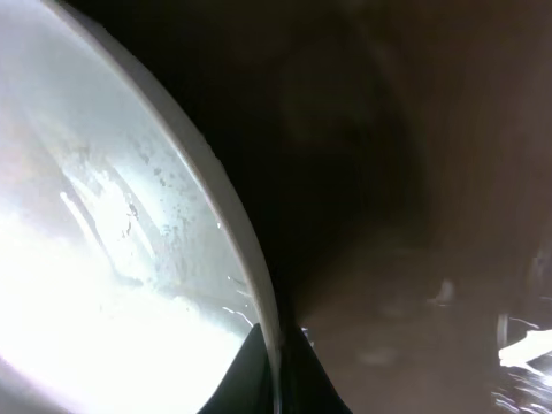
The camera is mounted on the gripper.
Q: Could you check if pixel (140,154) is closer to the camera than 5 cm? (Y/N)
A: N
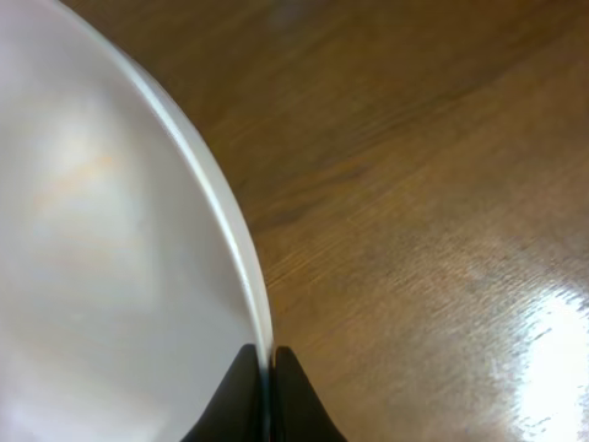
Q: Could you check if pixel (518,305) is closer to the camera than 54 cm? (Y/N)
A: Y
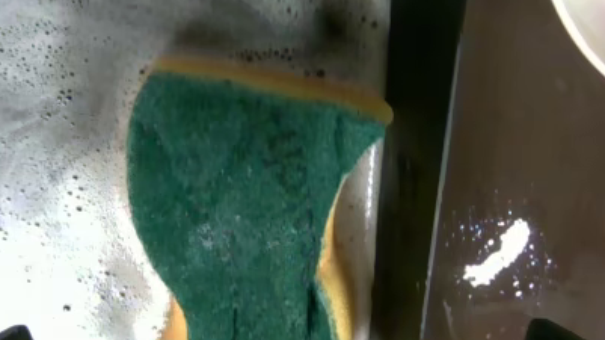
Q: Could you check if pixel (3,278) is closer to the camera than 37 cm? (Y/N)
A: Y
